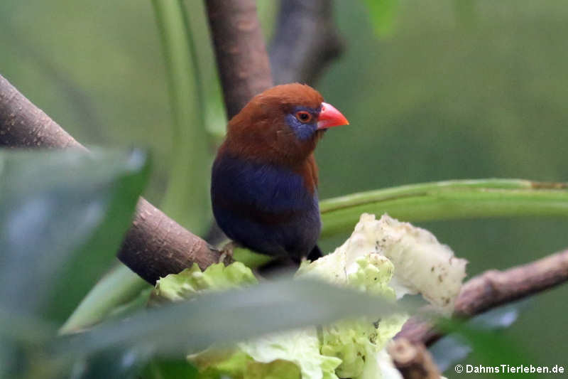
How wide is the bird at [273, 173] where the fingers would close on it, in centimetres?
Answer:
~4.2 centimetres
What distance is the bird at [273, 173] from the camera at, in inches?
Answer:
~15.1 inches
